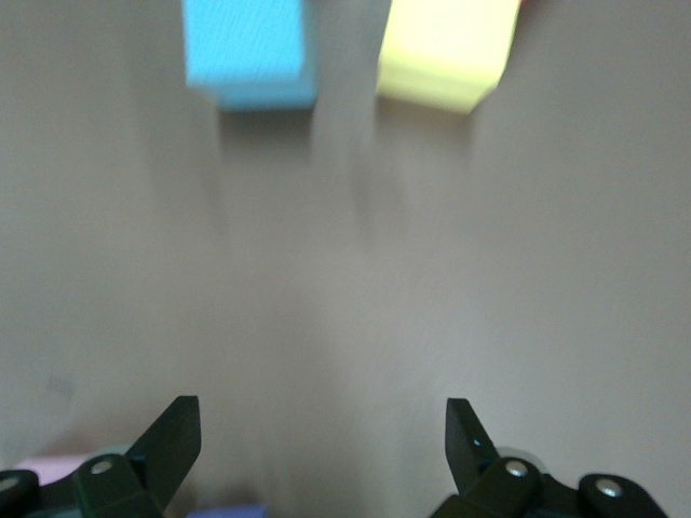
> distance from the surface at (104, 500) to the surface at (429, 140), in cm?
24.9
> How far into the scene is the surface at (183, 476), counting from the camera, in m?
0.137
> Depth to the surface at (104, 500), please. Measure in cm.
8.7
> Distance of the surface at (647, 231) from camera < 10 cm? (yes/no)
no
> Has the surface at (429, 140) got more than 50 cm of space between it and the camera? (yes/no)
no
